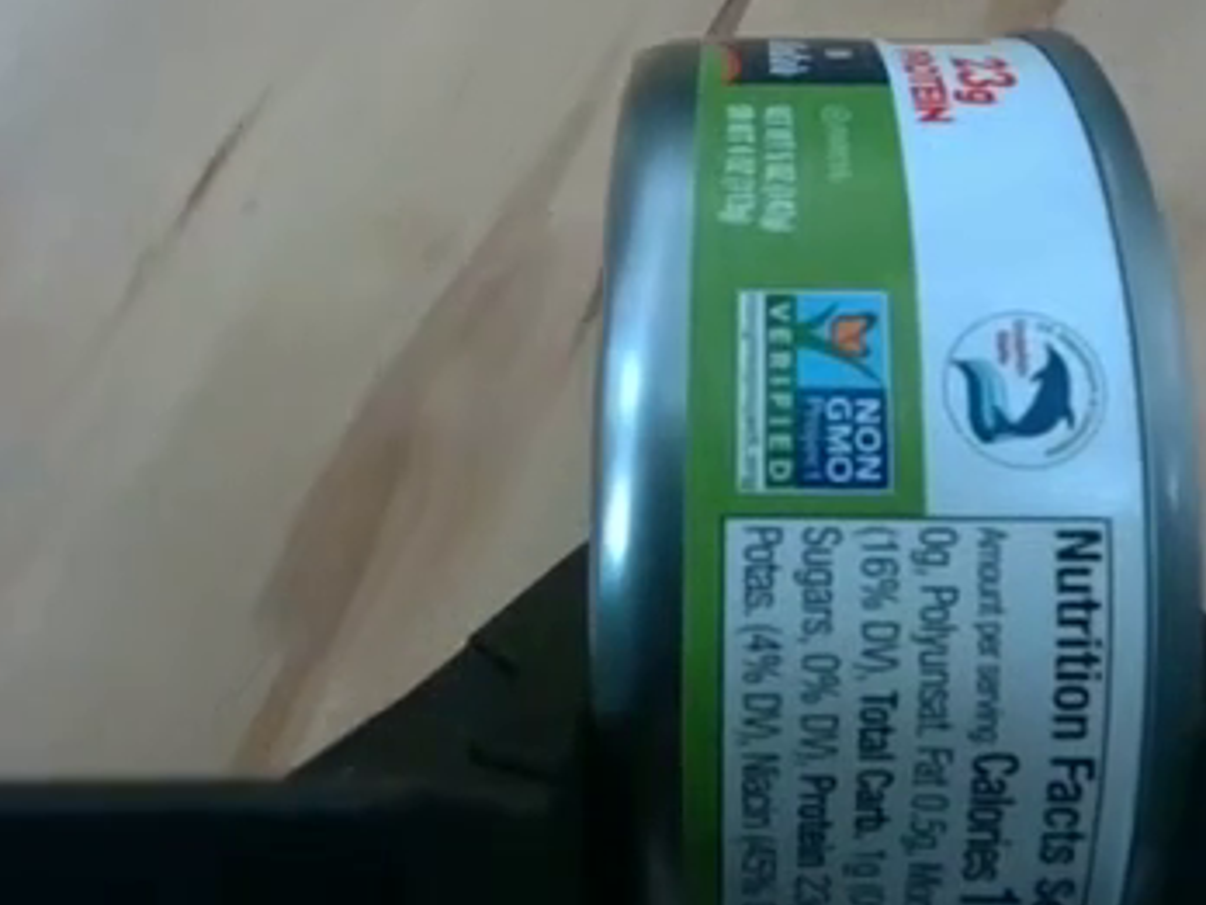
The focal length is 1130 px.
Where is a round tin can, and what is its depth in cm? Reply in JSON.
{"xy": [895, 514], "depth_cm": 6.3}
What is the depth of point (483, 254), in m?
0.15
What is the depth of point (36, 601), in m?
0.14
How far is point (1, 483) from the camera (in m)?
0.14
